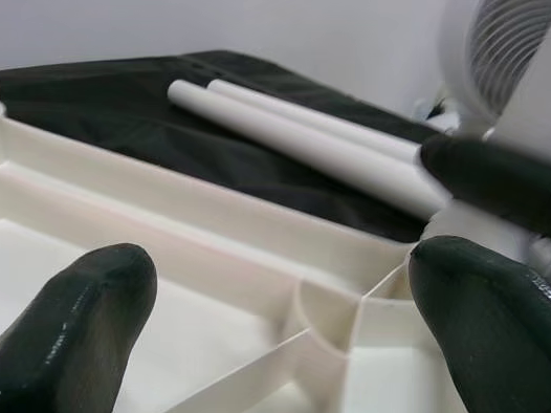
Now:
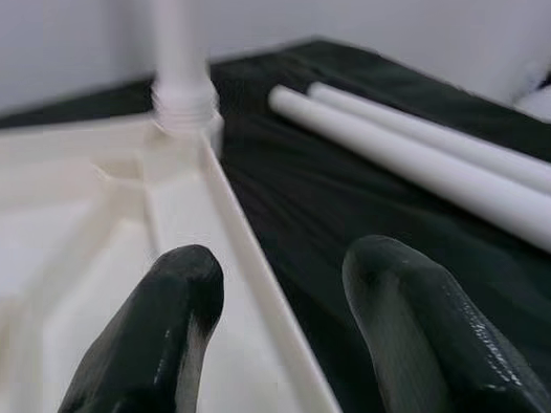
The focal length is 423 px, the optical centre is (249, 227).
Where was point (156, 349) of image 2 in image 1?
on the gripper
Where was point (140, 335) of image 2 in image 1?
on the gripper
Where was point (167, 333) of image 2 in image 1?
on the gripper
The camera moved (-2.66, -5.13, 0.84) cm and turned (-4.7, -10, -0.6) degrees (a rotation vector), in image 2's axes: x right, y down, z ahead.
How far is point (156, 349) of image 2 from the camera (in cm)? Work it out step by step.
Match in image 1: it moves with the camera, so can't triangulate
Depth by eye: about 6.1 cm
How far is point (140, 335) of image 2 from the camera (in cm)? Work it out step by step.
Match in image 1: it moves with the camera, so can't triangulate
Depth by eye: about 6.4 cm
